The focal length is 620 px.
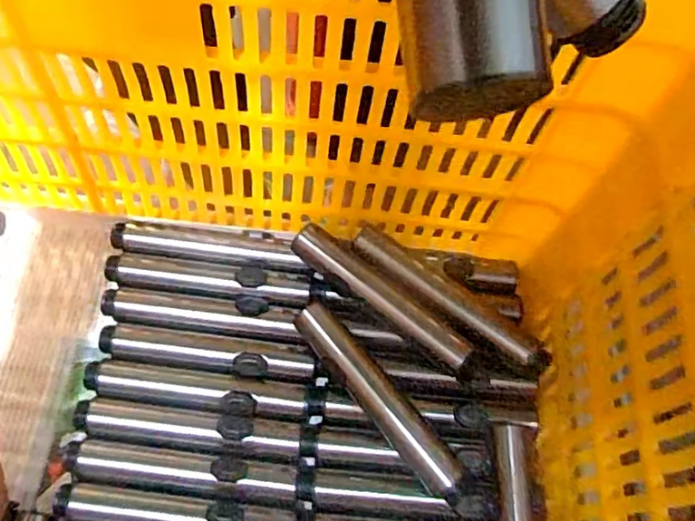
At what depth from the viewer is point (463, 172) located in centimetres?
39.9

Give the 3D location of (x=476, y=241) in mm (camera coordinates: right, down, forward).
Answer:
(94, -14, 466)

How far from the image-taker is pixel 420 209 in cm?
44.0

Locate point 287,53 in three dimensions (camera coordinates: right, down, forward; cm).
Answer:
(-3.1, -10.7, 31.9)

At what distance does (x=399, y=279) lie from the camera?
42.7cm

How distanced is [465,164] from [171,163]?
193 mm

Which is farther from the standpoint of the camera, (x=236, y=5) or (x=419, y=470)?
(x=419, y=470)

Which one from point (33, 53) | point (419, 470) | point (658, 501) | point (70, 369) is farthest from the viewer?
point (70, 369)

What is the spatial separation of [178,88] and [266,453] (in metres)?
0.23

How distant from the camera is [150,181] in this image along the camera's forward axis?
432 mm

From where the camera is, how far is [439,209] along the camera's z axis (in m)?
0.44

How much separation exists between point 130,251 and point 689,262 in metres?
0.35

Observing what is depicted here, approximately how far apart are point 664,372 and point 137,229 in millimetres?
347

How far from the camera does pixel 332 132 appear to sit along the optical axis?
1.228ft

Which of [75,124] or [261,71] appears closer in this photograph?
[261,71]

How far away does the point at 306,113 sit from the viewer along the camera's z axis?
36.1 centimetres

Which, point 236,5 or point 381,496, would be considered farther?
point 381,496

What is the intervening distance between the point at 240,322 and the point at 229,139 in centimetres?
12.6

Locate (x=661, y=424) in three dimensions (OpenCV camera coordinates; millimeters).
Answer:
(140, 74, 292)

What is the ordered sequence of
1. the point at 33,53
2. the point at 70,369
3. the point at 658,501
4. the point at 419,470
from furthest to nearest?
the point at 70,369 → the point at 419,470 → the point at 33,53 → the point at 658,501

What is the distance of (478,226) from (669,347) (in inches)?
7.03

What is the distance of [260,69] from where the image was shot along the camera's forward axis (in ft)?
1.08

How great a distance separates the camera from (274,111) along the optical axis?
0.36 metres
